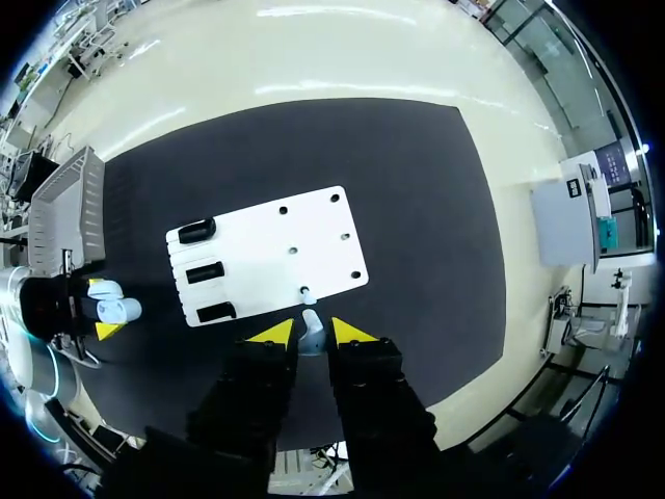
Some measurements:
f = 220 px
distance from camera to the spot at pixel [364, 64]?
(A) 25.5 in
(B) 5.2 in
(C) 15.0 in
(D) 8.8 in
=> C
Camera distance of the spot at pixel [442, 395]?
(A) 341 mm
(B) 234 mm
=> A
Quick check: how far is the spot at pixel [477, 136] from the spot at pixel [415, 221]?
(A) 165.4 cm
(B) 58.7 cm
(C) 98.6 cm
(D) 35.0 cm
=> D
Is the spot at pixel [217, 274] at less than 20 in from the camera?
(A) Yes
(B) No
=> A
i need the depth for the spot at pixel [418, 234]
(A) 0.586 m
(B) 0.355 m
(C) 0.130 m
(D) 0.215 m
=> B
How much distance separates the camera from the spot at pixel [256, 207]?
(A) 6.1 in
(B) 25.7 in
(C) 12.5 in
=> C
